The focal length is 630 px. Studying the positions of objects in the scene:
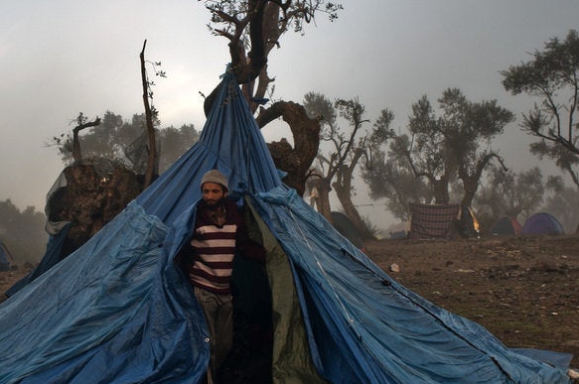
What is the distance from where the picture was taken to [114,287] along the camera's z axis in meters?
5.64

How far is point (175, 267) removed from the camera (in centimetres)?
558

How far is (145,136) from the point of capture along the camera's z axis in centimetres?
1254

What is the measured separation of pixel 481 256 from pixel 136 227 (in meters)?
15.2

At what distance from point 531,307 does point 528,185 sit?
51344mm

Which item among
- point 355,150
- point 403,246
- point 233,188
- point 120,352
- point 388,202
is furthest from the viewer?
point 388,202

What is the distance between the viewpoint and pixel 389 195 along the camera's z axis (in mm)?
47748

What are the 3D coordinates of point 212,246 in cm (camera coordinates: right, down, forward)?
(-69, 48, 554)

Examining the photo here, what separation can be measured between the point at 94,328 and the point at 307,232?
208 centimetres

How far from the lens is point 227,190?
5718mm

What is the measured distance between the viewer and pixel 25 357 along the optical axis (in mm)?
5509

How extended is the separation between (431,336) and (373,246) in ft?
62.0

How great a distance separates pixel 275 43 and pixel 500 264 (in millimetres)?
8670

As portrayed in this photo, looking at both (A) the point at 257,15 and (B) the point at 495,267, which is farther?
(B) the point at 495,267

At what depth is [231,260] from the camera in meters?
5.53

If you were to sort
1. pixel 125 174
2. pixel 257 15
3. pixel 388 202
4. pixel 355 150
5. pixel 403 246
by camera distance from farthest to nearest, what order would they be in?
pixel 388 202
pixel 355 150
pixel 403 246
pixel 125 174
pixel 257 15

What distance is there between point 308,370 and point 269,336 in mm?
1487

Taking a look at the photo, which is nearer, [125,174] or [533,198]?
[125,174]

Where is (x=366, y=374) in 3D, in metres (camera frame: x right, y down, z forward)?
(0.56, 1.37, 4.85)

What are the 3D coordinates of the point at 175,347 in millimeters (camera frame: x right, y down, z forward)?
(-964, 1302, 5258)

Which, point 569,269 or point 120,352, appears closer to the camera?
point 120,352

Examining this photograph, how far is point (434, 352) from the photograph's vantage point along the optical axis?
230 inches

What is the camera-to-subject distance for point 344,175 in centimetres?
3131
